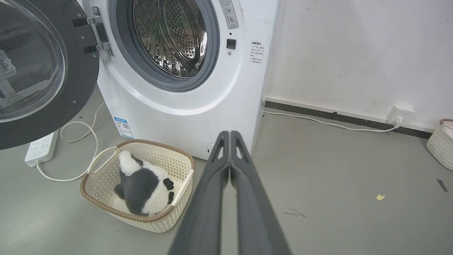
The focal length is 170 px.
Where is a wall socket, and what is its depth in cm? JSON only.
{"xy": [403, 112], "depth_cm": 82.1}
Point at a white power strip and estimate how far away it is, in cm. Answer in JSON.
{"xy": [40, 152], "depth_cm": 72.0}
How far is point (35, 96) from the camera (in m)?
0.429
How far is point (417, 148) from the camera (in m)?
0.821
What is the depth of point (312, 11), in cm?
74.3
